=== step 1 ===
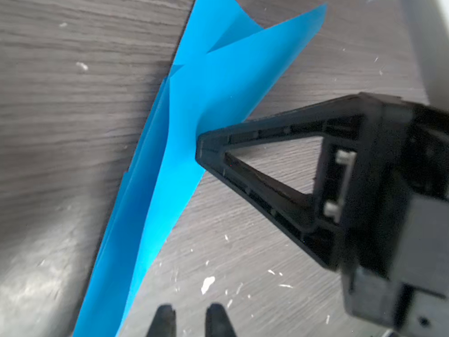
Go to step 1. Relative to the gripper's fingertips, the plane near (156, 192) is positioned 1.3 centimeters to the left, 0.8 centimeters up and 5.8 centimeters forward.
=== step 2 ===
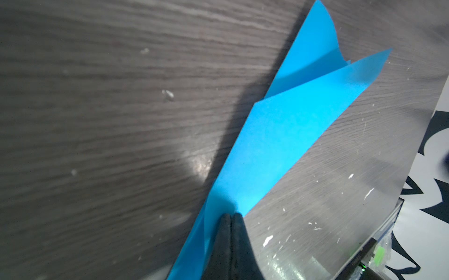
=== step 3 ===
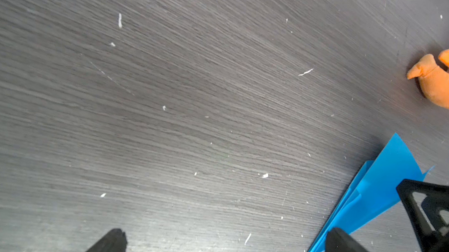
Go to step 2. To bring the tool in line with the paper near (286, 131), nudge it right.
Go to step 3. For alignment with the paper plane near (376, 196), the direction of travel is right.
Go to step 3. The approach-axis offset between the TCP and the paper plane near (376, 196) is 13.2 centimeters.
